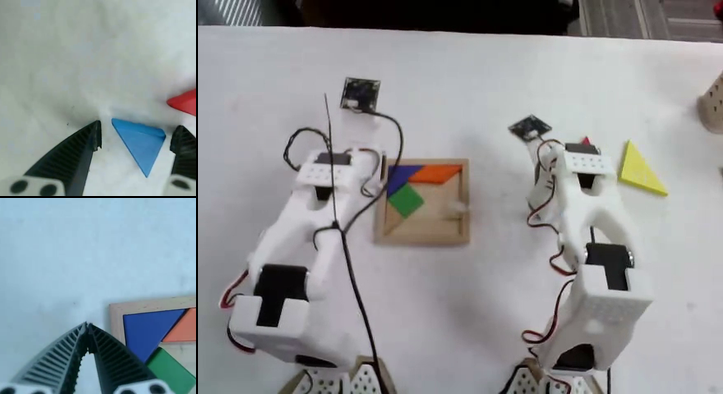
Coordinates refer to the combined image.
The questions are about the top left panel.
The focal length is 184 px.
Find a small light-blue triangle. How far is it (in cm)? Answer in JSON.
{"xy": [140, 141], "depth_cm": 12.1}
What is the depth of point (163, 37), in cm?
9.7
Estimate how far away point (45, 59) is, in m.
0.11
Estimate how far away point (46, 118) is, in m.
0.12
